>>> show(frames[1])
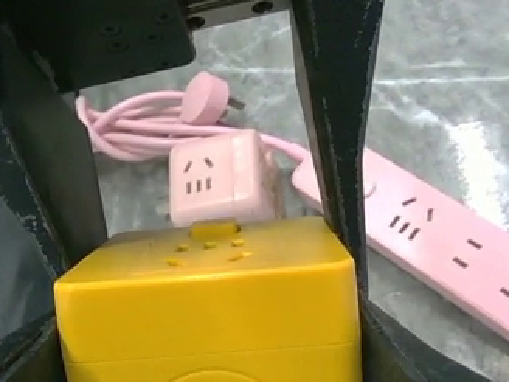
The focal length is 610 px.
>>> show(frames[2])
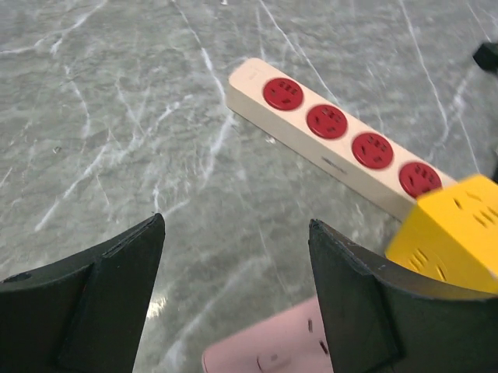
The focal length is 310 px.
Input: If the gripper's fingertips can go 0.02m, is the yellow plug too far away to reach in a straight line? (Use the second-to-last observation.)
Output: yes
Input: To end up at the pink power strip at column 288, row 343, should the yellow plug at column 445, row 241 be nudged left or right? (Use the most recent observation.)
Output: left
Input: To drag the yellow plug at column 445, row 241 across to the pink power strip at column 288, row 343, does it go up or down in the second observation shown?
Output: down
